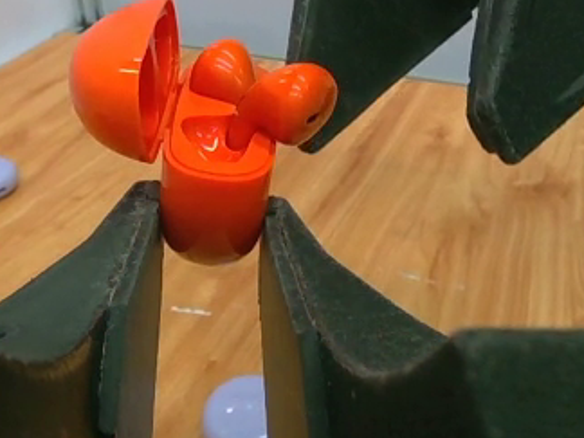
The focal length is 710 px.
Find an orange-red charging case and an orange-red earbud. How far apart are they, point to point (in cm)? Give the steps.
Orange-red charging case: at (134, 101), depth ≈ 11.9 cm
Orange-red earbud: at (289, 101), depth ≈ 12.2 cm
Gap across the image ≈ 2.6 cm
Depth gap = 12.2 − 11.9 = 0.3 cm
Distance = √(gap across the image² + depth gap²) = √(2.6² + 0.3²) = 2.6 cm
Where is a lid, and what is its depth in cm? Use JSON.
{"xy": [125, 62], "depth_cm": 12.1}
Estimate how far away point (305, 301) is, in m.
0.087
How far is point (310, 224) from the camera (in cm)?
51.5
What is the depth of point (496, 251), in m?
0.472
